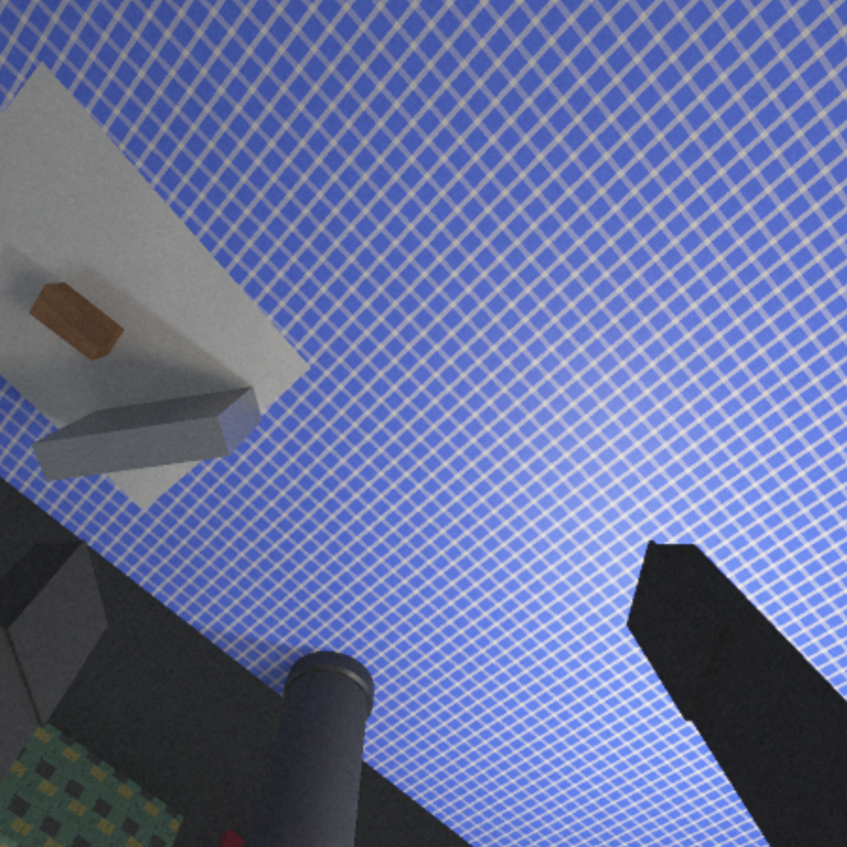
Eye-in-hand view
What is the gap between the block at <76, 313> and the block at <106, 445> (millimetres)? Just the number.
44
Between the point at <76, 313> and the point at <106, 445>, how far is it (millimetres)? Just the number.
107
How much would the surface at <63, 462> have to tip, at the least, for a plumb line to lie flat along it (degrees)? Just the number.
90
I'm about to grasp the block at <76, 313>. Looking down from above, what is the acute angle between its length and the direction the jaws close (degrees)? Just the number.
40
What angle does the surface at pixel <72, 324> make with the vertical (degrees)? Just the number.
90
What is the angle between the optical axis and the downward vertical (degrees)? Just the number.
19
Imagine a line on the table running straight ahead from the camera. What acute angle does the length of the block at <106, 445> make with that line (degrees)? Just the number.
83
